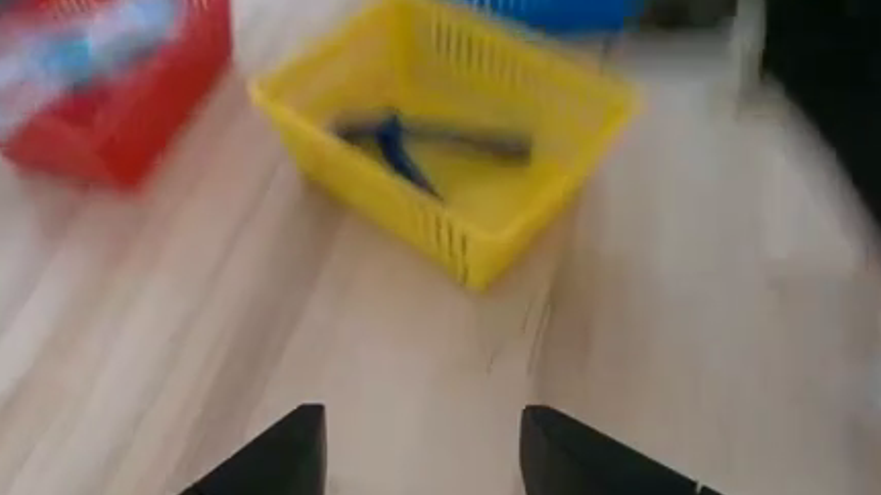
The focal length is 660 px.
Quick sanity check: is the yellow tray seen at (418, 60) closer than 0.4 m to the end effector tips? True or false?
True
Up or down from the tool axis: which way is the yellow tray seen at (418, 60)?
Up
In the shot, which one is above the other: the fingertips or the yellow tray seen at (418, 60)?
The yellow tray seen at (418, 60)
